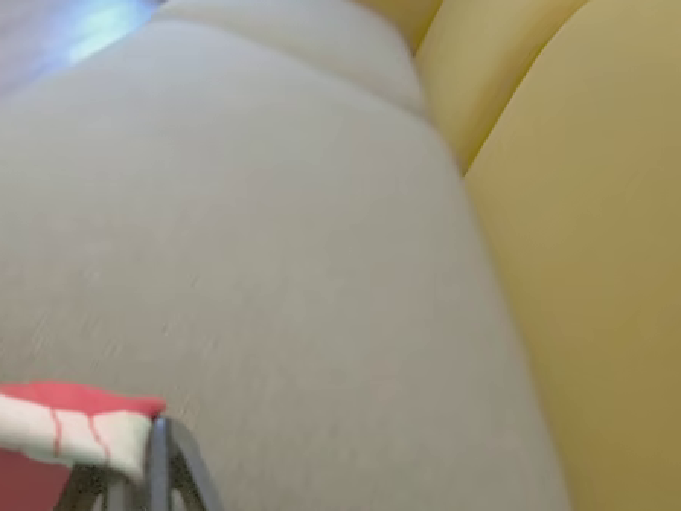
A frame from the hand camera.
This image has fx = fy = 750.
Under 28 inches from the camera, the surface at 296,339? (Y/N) Y
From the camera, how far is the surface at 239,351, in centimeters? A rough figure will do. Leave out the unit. 47
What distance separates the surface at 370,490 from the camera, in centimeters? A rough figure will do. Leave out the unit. 42
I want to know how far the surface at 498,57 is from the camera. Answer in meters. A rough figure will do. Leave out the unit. 1.48
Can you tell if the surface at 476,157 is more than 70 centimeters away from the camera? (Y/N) Y
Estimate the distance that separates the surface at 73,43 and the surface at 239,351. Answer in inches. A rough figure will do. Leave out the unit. 79
